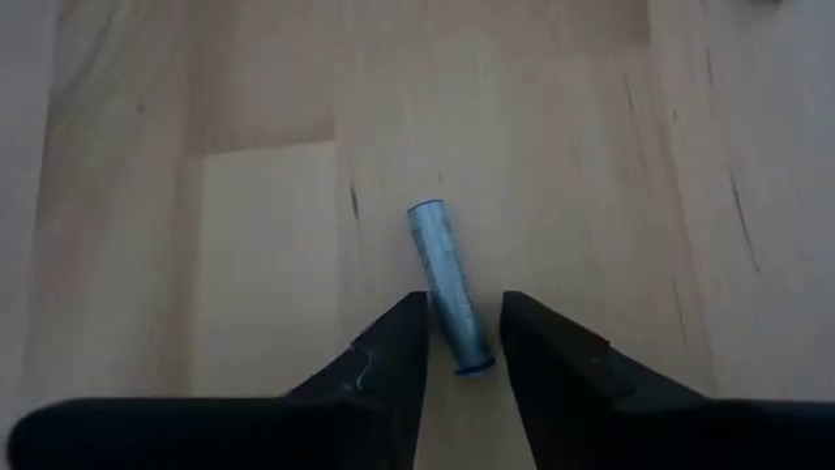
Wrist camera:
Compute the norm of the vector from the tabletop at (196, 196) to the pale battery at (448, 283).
About 3.0 inches

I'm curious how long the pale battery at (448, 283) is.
About 1.7 inches

